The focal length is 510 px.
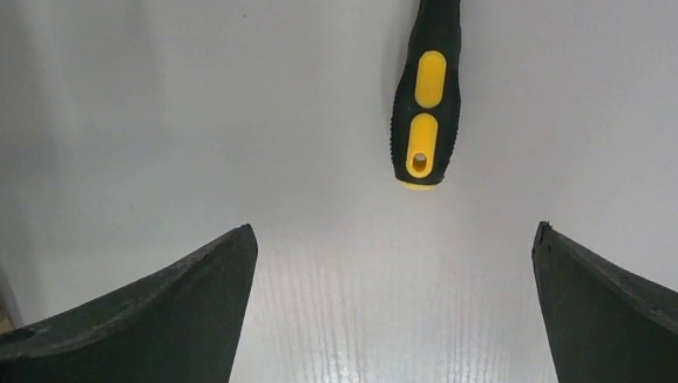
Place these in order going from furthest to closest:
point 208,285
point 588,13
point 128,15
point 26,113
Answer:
point 26,113 > point 128,15 > point 588,13 > point 208,285

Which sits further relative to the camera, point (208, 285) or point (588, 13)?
point (588, 13)

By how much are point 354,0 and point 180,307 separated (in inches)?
6.63

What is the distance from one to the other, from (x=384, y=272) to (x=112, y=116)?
0.511ft

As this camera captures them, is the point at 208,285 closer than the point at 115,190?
Yes

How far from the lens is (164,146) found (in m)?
0.26

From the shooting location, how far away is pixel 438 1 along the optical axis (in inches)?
8.16

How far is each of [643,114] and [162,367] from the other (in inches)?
9.26

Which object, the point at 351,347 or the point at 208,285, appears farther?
the point at 351,347

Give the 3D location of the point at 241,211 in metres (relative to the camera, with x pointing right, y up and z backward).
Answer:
(-0.049, -0.010, -0.267)

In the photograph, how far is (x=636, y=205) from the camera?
247 mm

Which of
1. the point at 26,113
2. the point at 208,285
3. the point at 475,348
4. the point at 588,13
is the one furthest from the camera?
the point at 475,348

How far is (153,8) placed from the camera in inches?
9.23

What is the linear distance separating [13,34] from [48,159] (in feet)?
0.20

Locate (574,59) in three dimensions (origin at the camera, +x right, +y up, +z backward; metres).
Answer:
(0.110, 0.062, -0.224)

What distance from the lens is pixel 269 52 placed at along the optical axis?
23.7 centimetres

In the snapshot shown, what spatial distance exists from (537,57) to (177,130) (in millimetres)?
175

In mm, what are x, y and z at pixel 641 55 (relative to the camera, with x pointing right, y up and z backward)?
(142, 64, -220)

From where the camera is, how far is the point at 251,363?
302 millimetres

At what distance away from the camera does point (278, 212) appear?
266 millimetres

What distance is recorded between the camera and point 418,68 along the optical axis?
0.21 meters

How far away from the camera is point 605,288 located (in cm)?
9.2

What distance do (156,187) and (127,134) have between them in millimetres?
30
